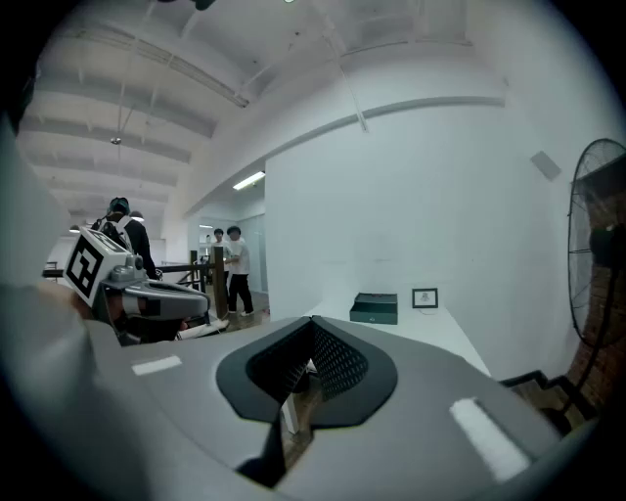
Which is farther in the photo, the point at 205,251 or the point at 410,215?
the point at 205,251

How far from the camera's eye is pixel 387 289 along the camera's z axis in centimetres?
83.2

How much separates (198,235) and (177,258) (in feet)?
2.989

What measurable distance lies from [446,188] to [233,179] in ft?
7.343

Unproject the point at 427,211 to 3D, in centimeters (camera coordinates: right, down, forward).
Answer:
(66.5, -20.3, 72.1)

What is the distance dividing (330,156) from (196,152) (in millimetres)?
4063

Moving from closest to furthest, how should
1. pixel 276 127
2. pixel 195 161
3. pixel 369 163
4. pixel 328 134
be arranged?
pixel 369 163
pixel 328 134
pixel 276 127
pixel 195 161

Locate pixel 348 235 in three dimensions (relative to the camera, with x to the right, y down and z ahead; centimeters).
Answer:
(23.5, -7.7, 96.6)

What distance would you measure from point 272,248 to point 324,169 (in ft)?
2.628

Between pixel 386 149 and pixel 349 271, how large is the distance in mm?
868

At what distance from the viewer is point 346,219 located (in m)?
0.973

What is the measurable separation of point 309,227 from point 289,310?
2.395 feet

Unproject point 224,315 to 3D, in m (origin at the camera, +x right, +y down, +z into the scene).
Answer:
(-1.408, 1.091, 2.012)

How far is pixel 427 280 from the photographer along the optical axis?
0.715 meters

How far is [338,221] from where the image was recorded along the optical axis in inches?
39.43

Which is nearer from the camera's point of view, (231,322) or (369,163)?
(369,163)

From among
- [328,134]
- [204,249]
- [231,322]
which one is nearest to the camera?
[328,134]

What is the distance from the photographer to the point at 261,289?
3943mm

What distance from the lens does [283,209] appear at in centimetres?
126.1

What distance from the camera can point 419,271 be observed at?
0.744 metres

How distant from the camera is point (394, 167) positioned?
2.657 feet

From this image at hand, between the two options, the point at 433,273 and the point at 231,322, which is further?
the point at 231,322

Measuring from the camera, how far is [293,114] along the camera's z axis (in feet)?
3.849
